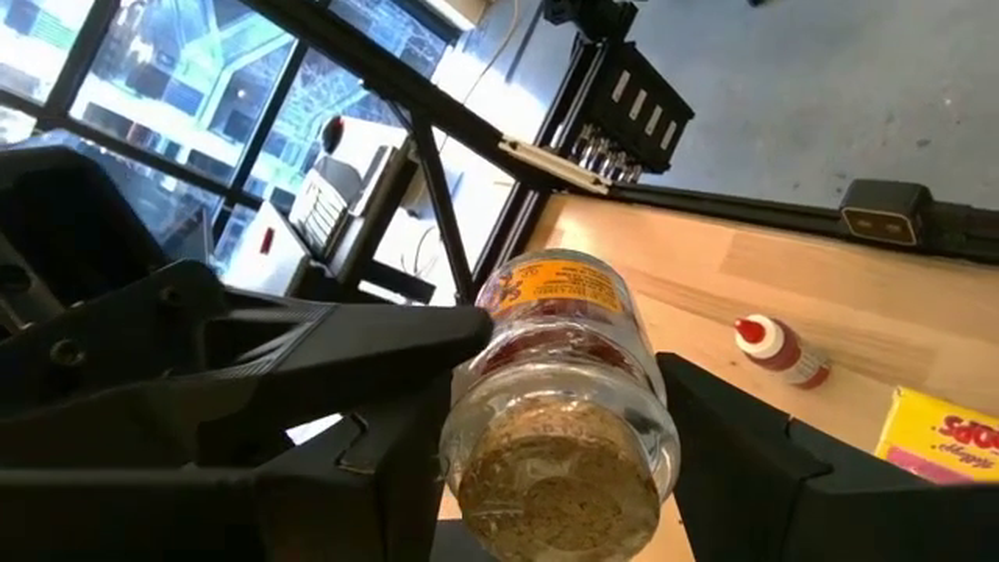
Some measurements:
the white lid near (760,350) lateral side vs the fingertips	Right.
claw alignment to the yellow cereal carton near (938,436)	Right by 19.9 cm; down by 9.5 cm.
end effector advance needed to reach the yellow cereal carton near (938,436)	10.7 cm.
